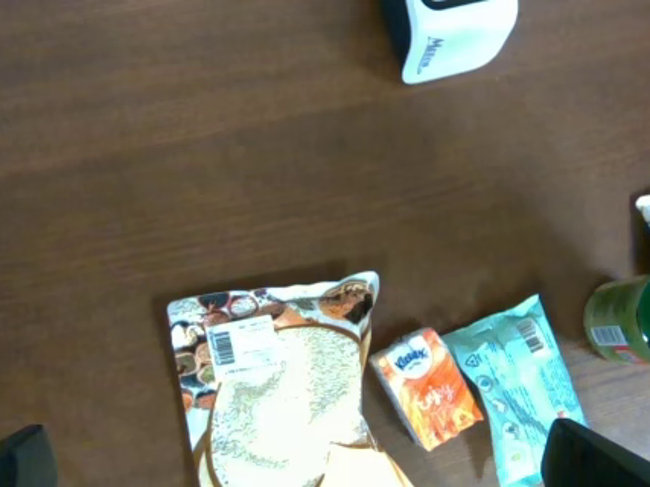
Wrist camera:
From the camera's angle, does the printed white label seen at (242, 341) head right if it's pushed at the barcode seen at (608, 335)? yes
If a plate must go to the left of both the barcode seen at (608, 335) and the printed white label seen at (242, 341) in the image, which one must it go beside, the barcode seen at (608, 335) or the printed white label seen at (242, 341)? the printed white label
